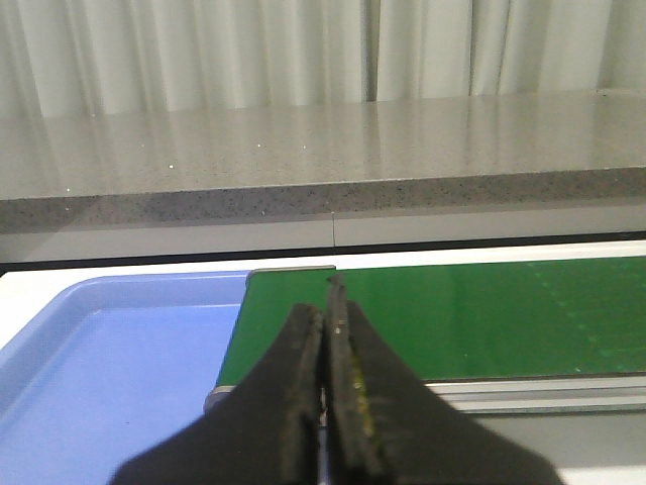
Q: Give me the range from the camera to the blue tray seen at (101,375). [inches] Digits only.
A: 16.8
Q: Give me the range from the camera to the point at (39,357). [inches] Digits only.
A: 17.4
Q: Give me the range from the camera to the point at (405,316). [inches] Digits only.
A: 14.4
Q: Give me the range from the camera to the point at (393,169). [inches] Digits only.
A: 24.7
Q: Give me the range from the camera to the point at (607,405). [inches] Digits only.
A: 11.9
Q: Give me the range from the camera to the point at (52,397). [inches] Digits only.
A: 15.9
